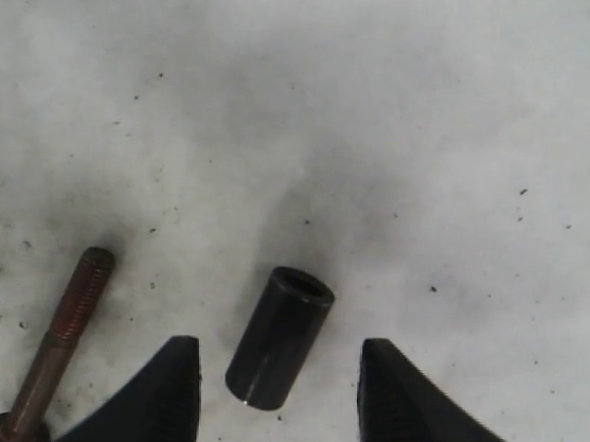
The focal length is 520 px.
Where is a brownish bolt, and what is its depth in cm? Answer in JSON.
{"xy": [50, 357], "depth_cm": 15.3}
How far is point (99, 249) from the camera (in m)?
0.149
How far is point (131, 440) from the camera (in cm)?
7.5
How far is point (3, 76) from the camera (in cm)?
15.0
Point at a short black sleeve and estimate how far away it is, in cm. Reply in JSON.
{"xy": [281, 337], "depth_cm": 13.0}
